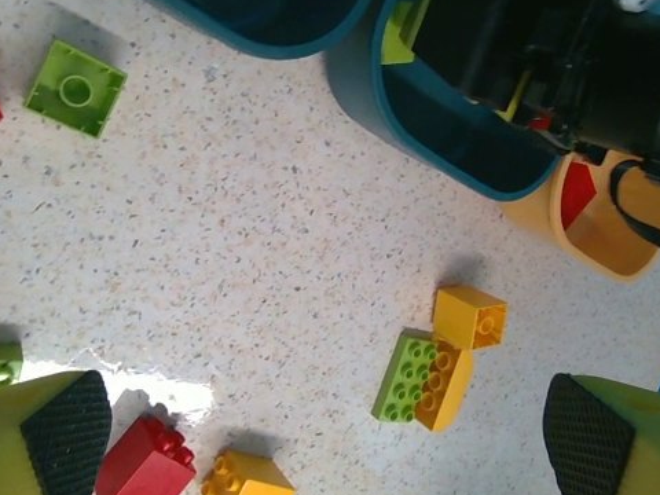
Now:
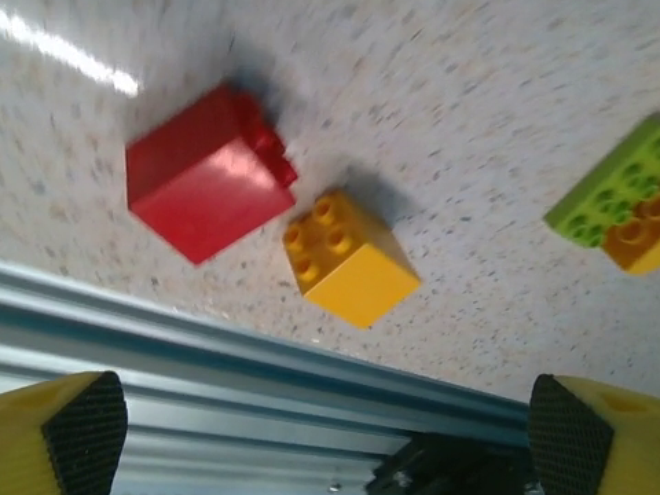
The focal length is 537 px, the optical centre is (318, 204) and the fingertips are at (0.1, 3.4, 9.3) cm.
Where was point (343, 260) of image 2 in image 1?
out of view
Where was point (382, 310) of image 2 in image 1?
out of view
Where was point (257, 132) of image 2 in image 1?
[163, 442]
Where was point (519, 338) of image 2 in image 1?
out of view
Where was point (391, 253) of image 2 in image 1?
[268, 479]
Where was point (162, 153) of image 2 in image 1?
[114, 471]
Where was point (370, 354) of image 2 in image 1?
out of view
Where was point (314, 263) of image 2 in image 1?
out of view
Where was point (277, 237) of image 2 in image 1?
[197, 493]
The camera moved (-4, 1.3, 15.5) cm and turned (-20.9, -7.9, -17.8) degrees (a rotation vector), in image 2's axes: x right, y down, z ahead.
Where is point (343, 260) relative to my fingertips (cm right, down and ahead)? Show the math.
Match in image 1: out of view, so can't triangulate
Estimated depth ≈ 18.6 cm
Right of the camera = (x - centre x) × depth / focal length = (343 - 318) × 18.6 / 537 = 0.9 cm
Down from the camera = (y - centre y) × depth / focal length = (260 - 204) × 18.6 / 537 = 1.9 cm
From the fingertips = (right, down, depth) - fingertips = (0.9, 1.9, 18.6) - (0.1, 3.4, 9.3) = (0.8, -1.5, 9.3) cm
Between the fingers? no
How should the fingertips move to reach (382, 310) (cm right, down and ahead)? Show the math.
Match in image 1: out of view, so can't triangulate
Estimated depth ≈ 20.9 cm
Right of the camera = (x - centre x) × depth / focal length = (382 - 318) × 20.9 / 537 = 2.5 cm
Down from the camera = (y - centre y) × depth / focal length = (310 - 204) × 20.9 / 537 = 4.1 cm
From the fingertips = (right, down, depth) - fingertips = (2.5, 4.1, 20.9) - (0.1, 3.4, 9.3) = (2.4, 0.7, 11.6) cm
Between the fingers? no
